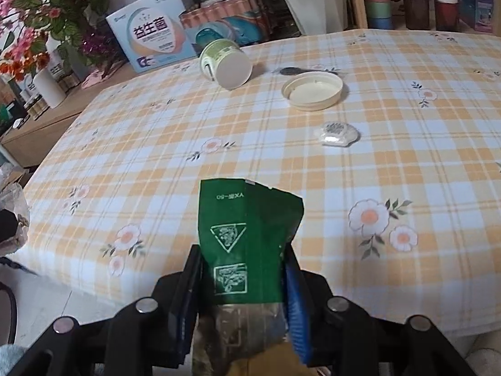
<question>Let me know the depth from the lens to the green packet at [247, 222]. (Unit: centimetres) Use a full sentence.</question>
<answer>In this image, the depth of the green packet at [247, 222] is roughly 11.4 cm.</answer>
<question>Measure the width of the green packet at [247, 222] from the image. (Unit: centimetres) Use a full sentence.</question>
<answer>For the green packet at [247, 222], the width is 3.5 cm.</answer>
